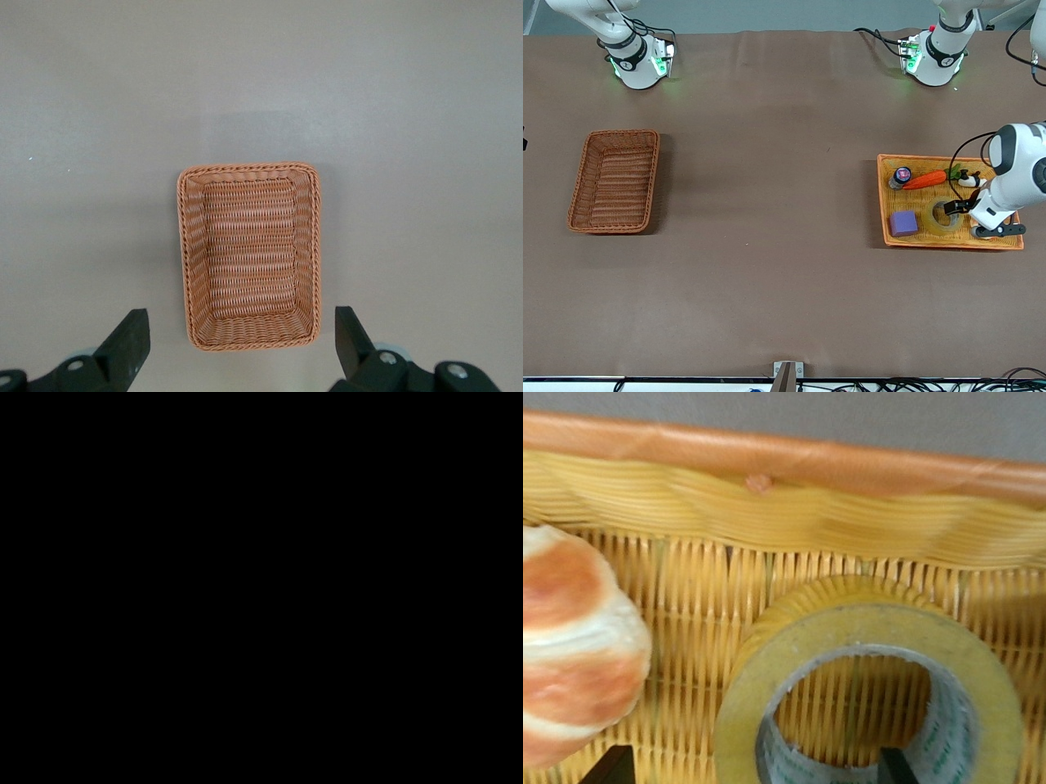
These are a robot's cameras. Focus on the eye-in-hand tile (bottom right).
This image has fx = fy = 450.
Camera-to-point at (847,650) range? Reply in plain English.
Answer: Estimated at 14.9 centimeters.
The point at (983,467) vs the croissant at (549,643), which is nearer the lens? Reply in plain English.
Answer: The point at (983,467) is in front.
At what distance from the camera does the point at (1015,560) appear? Reply in plain English.
Answer: About 18.1 centimeters.
